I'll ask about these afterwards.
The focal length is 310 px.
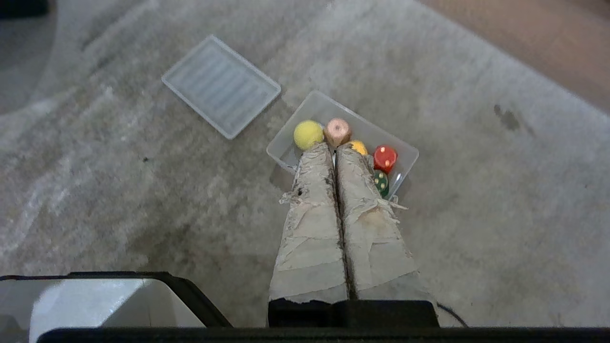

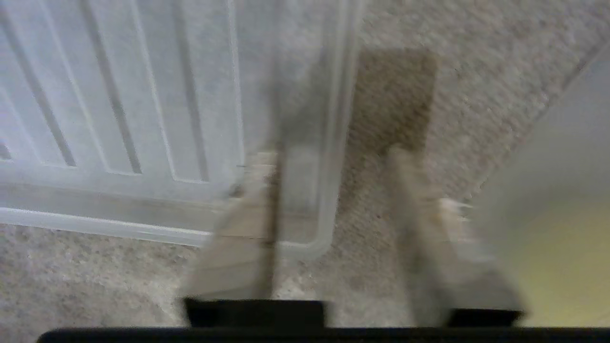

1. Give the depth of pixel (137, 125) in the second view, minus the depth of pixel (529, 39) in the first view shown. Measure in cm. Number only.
-61.8
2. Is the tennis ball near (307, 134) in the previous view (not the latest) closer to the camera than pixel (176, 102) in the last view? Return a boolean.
false
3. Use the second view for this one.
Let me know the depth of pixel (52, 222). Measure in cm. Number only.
16.4
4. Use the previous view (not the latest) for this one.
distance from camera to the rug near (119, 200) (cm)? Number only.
68.8
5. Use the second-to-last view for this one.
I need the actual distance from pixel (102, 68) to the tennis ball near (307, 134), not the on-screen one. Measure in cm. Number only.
60.1
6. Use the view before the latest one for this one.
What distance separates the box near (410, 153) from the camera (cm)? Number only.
62.8
